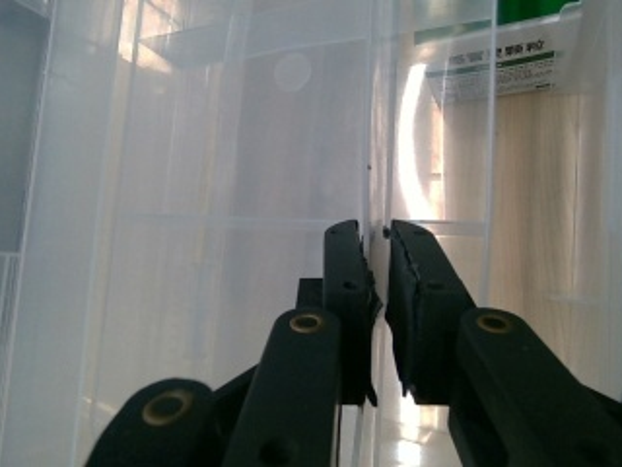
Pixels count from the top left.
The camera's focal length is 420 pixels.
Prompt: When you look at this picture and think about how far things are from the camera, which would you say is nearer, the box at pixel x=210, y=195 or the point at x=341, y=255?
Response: point at x=341, y=255

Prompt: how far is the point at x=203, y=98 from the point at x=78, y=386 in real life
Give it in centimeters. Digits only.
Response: 19.8

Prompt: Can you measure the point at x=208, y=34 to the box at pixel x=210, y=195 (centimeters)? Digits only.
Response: 9.6

